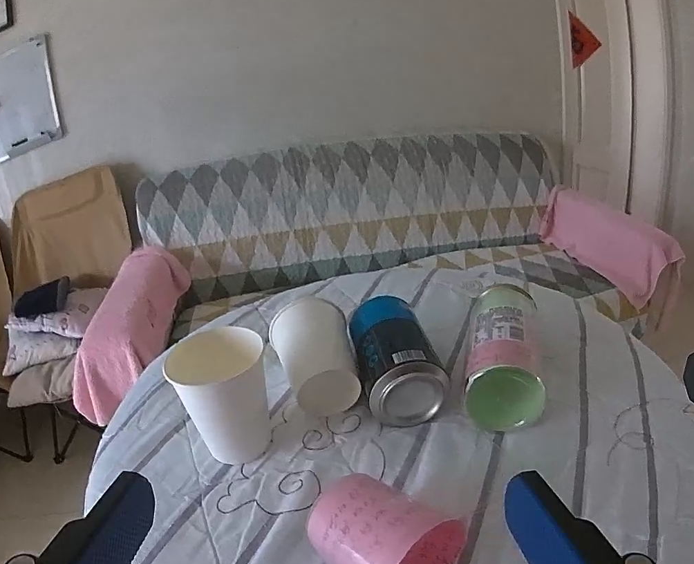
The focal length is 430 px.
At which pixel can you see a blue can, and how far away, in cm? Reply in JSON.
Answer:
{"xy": [399, 361], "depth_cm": 30.9}

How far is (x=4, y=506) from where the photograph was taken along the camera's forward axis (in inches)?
38.30

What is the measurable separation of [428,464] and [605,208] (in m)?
1.464

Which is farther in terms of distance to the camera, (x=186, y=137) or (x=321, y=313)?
(x=186, y=137)

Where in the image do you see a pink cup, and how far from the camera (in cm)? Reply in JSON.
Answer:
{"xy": [386, 545], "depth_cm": 17.3}

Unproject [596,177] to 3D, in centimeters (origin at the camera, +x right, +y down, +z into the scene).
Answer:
(166.7, -76.3, 246.9)

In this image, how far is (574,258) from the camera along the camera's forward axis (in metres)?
1.435

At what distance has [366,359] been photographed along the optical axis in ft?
1.104

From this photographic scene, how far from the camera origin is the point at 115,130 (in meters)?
1.331

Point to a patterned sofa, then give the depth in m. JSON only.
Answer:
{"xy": [336, 209], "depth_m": 1.438}

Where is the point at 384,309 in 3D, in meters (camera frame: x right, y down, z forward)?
(0.033, 0.024, 0.377)

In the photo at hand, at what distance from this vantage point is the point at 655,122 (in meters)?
1.961

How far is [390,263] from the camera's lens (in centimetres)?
150.1

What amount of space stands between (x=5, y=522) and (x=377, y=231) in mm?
1672

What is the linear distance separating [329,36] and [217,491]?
5.088 ft

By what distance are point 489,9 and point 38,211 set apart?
1.951 m

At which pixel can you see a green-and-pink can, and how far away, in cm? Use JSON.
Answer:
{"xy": [506, 357], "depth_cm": 29.2}

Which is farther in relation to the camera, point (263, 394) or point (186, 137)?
point (186, 137)

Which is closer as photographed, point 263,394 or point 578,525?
point 578,525

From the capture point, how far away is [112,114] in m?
1.304

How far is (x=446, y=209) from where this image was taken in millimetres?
1519

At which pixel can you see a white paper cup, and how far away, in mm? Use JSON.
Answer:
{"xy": [226, 392], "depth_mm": 260}
